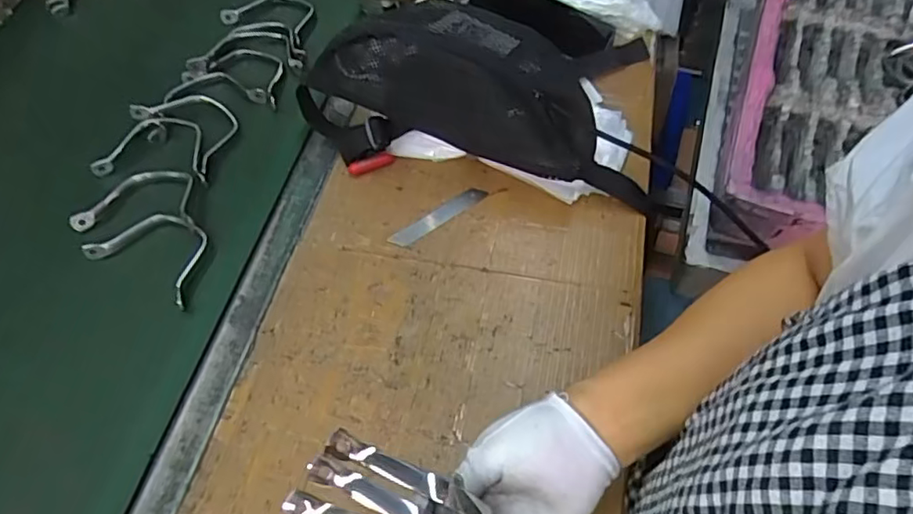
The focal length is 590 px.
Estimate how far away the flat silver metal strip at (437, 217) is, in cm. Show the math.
Edges: (394, 244), (482, 190)
Actual size ≈ 9.9 cm
Size in the image = √((482 - 394)² + (244 - 190)²) = 103 px
Depth = focal length × actual size / size in the image = 590 × 9.9 / 103 = 56.7 cm
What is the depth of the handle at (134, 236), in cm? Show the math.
Edges: (80, 248), (186, 306)
Actual size ≈ 11.4 cm
Size in the image = √((186 - 80)² + (306 - 248)²) = 121 px
Depth = focal length × actual size / size in the image = 590 × 11.4 / 121 = 55.6 cm
